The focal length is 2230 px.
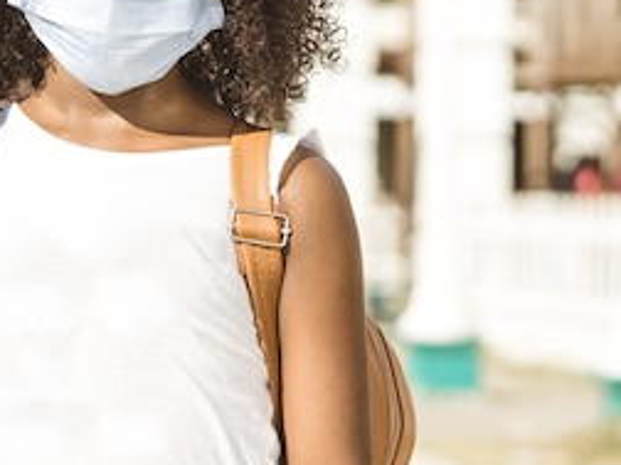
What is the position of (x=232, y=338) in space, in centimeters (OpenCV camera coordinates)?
(-8, 11, 225)

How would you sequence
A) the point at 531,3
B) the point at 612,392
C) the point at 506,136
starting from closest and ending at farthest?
the point at 612,392 → the point at 506,136 → the point at 531,3

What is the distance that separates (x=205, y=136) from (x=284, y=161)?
13 centimetres

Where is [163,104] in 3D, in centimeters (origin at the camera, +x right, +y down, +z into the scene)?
(-16, -14, 236)

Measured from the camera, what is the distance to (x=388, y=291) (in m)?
17.6

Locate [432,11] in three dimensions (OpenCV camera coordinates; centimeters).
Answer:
(71, -128, 1289)

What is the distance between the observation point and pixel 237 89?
2475mm

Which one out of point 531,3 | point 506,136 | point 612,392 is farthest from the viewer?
point 531,3

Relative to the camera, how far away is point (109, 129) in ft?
7.65

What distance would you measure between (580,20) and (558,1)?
279 mm

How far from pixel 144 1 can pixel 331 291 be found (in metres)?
0.36

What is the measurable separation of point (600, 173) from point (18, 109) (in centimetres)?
2305

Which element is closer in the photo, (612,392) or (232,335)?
(232,335)

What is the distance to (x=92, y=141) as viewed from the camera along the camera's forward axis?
7.64ft

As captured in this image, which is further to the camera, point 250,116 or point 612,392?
point 612,392

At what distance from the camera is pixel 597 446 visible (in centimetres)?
933

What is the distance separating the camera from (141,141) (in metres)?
2.32

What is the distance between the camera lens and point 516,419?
1114 cm

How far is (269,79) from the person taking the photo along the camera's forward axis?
8.04ft

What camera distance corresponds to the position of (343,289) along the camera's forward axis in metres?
2.25

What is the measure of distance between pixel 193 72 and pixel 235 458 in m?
0.47

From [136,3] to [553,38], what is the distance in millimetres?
17452
